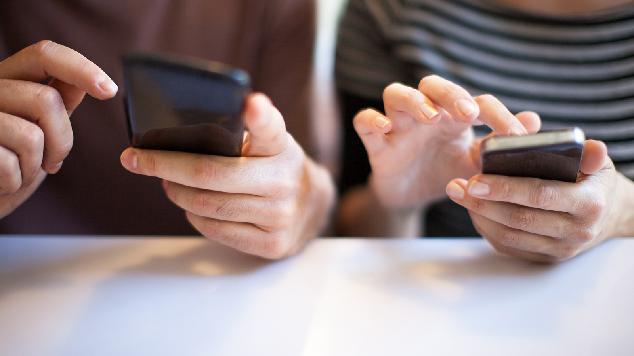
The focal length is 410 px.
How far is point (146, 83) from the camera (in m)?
0.221
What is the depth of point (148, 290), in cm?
28.8
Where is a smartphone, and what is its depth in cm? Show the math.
Pixel: (184, 103)
Edge pixels: (125, 87), (242, 121)
Size in the image = sqrt((242 - 125)**2 + (121 - 87)**2) = 122 px
Real size ~ 6.7 cm
Distance = focal length * real size / size in the image = 410 * 6.7 / 122 = 22.5 cm
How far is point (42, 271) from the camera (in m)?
0.301
